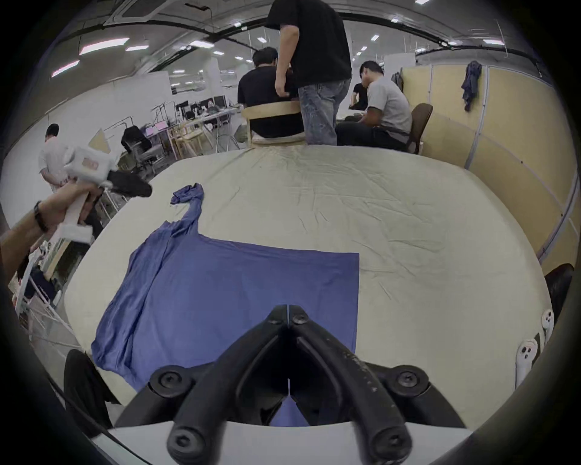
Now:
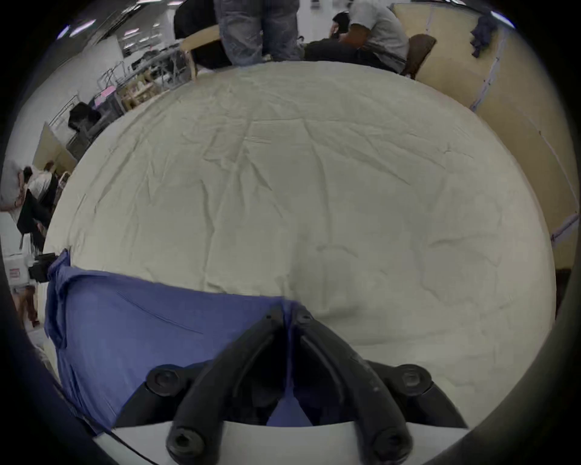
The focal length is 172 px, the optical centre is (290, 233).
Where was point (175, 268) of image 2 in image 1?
[294, 243]
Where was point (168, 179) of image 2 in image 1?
[280, 211]
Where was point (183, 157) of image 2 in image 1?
[286, 203]
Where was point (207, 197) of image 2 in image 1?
[305, 221]
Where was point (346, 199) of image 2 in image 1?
[357, 227]
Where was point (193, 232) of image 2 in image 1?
[302, 232]
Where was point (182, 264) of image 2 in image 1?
[297, 241]
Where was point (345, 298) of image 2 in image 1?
[357, 253]
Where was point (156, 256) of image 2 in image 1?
[282, 239]
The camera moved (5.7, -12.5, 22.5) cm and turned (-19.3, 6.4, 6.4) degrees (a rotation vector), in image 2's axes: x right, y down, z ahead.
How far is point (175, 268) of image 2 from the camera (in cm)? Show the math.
In image 1: (294, 243)
Lens distortion: too large to triangulate
Depth ~ 11.7 cm
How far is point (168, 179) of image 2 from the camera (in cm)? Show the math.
In image 1: (280, 211)
Lens distortion: too large to triangulate
Depth ~ 16.1 cm
